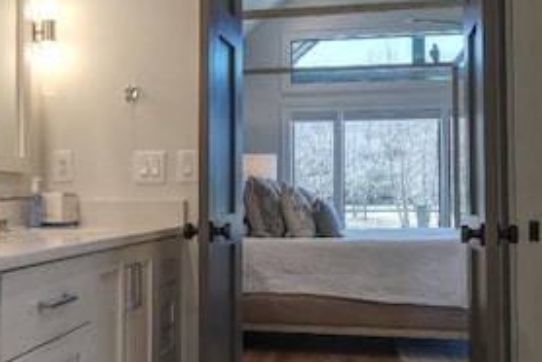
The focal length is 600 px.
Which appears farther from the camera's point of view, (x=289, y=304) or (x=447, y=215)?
(x=447, y=215)

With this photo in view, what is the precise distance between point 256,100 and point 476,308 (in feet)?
18.6

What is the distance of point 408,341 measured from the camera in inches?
162

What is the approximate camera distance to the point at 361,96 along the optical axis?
740 cm

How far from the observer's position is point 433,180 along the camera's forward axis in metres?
7.41

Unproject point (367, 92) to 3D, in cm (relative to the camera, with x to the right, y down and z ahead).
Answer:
(114, -106, 739)

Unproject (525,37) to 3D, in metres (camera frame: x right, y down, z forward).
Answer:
(0.80, -0.45, 2.00)

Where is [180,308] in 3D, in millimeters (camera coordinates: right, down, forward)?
(-348, 484, 2248)

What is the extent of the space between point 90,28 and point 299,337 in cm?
261

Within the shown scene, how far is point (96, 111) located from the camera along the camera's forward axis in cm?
236

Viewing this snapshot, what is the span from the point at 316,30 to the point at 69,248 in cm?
654

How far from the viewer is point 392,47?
7.31 m

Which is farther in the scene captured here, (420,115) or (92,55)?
(420,115)

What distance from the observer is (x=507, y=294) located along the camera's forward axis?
1987 mm

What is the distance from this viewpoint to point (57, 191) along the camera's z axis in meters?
2.34

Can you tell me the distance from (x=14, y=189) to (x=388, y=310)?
92.7 inches

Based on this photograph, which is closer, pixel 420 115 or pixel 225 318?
pixel 225 318

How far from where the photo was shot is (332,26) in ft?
24.3

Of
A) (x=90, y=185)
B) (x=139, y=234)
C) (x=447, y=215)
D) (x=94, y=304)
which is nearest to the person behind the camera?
(x=94, y=304)

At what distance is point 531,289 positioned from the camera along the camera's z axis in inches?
77.4

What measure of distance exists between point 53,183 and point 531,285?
177 cm

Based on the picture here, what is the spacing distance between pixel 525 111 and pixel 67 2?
5.72 feet

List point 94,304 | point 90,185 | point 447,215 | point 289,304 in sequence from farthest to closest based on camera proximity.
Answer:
point 447,215 > point 289,304 > point 90,185 > point 94,304
